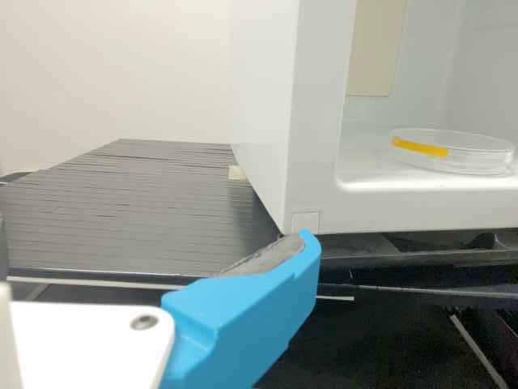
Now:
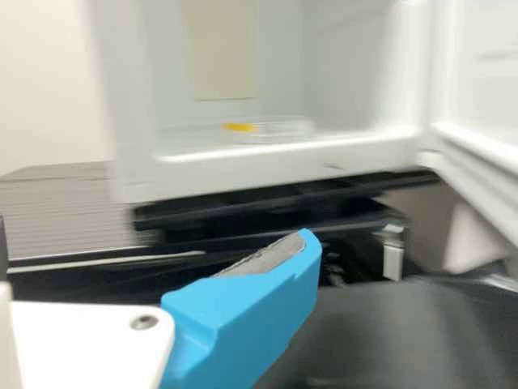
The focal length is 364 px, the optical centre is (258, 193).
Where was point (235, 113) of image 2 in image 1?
[362, 115]
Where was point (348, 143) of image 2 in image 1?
out of view
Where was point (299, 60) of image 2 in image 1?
[449, 60]
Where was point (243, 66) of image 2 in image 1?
[381, 62]
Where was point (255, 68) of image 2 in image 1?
[395, 65]
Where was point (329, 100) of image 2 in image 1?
[490, 113]
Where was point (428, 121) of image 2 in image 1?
out of view
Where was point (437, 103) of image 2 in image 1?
out of view
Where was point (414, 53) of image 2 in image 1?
out of view
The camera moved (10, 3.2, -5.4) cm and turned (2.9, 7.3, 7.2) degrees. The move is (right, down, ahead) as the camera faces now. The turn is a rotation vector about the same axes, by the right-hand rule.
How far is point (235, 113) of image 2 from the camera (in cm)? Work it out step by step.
Same point in image 1: (362, 115)
Lens distortion: small
With the camera's turn undone = (362, 115) rotated by (-2.9, -7.3, -7.2) degrees = (304, 127)
Disparity in x = 304 - 235 = 69 px
Pixels from centre = 304 - 258 = 46 px
Depth = (focal length * move right - pixels from centre * move ahead) / disparity = (364 * 10 - 46 * (-5.4)) / 69 = (3640 - (-248.4)) / 69 = 3888.4 / 69 = 56.4 cm
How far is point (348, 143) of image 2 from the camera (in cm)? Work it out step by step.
Same point in image 1: out of view, so can't triangulate
Estimated depth: about 34.1 cm
